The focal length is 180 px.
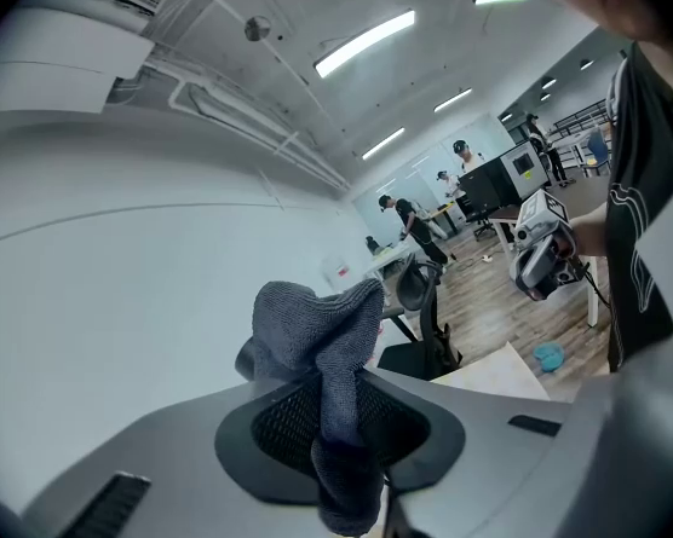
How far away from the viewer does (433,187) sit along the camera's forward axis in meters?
4.298

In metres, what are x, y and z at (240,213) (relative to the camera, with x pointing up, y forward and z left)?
(0.484, 1.431, 0.822)

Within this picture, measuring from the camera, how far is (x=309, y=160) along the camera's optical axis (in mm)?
2678

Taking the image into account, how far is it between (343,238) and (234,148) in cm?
229.5

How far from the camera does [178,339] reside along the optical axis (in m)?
0.608

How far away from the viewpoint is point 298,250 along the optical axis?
1870 millimetres

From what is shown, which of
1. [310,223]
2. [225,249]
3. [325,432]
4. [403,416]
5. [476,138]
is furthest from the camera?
[476,138]

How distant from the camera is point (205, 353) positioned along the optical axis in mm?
671

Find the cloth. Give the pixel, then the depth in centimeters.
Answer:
(320, 354), 9.7 centimeters

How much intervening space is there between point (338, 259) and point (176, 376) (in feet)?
5.691

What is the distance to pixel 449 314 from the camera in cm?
187.1

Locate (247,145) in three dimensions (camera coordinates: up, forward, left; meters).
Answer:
(1.880, 2.312, 1.332)

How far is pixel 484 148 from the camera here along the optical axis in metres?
3.524

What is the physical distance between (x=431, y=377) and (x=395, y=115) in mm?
5579

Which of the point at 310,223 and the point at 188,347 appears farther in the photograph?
the point at 310,223

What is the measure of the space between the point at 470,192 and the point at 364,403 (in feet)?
8.585

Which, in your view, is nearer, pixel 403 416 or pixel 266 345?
pixel 403 416

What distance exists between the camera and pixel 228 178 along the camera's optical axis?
5.020 ft
